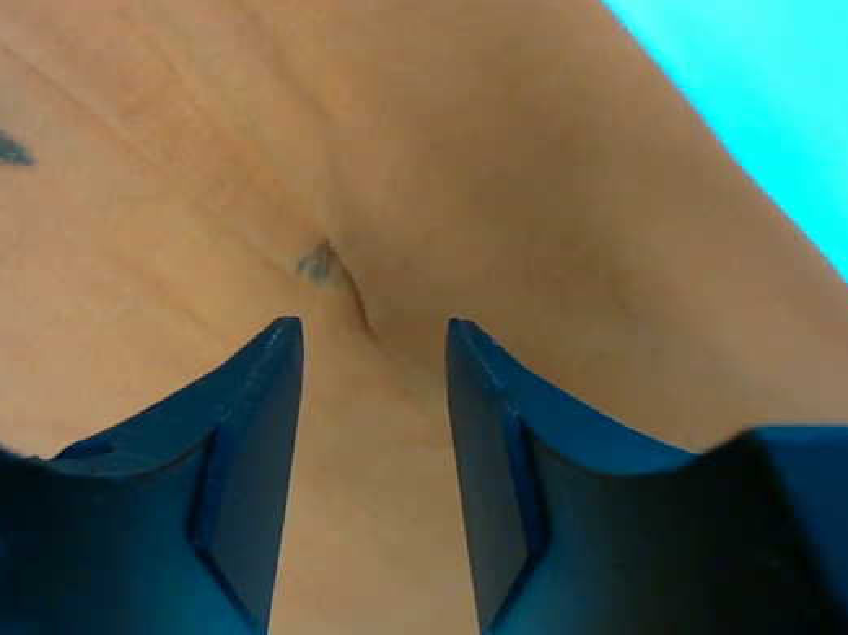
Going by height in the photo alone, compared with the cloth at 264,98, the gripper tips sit lower.
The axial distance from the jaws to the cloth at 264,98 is 0.050 m.
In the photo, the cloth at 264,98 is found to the left of the gripper.
